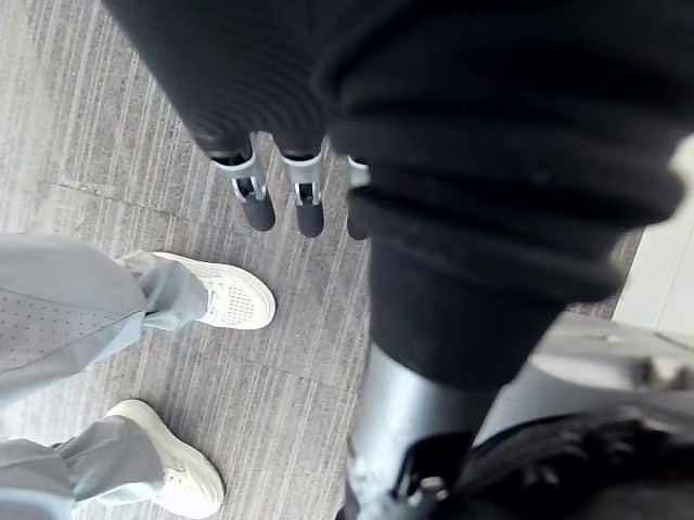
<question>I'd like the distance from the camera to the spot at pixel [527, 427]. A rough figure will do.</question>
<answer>Around 11cm.</answer>
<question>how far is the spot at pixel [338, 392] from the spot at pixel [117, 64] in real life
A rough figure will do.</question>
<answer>Around 63cm.</answer>
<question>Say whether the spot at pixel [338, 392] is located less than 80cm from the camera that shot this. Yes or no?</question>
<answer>Yes.</answer>
